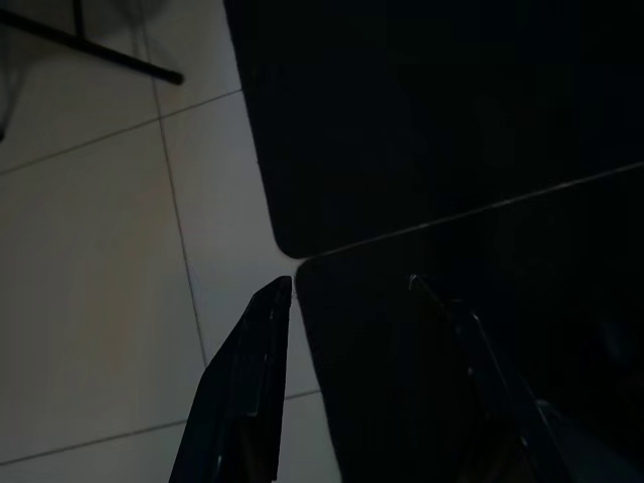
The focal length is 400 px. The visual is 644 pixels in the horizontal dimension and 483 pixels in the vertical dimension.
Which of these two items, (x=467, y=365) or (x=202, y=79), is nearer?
(x=467, y=365)

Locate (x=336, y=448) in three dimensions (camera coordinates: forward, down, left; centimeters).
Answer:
(59.9, 30.4, -2.1)

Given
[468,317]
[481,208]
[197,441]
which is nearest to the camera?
[197,441]

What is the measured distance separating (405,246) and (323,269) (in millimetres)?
133

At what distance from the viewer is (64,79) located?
2.704 feet

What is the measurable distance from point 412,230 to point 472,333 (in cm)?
55.2

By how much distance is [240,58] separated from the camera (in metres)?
0.737

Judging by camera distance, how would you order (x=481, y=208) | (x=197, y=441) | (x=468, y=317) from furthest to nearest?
(x=481, y=208)
(x=468, y=317)
(x=197, y=441)

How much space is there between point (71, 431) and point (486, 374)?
35.50 inches

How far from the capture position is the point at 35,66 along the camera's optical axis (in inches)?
33.26

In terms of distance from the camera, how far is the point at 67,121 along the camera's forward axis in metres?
0.809

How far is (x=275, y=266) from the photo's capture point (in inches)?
26.60

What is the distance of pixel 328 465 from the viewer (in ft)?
1.980

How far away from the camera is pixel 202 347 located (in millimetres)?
692

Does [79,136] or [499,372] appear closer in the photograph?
[499,372]

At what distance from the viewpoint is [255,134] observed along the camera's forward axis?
71.0 centimetres

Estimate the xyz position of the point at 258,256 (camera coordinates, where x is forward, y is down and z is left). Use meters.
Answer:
(0.688, 0.022, 0.108)

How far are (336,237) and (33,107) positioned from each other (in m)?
0.704

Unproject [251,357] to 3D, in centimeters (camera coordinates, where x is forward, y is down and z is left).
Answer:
(7.6, 2.1, 1.3)

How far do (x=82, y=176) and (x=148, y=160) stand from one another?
0.492 ft

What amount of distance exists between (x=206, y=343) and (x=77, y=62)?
63.4cm

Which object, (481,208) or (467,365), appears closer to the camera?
(467,365)

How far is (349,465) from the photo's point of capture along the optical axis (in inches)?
23.26
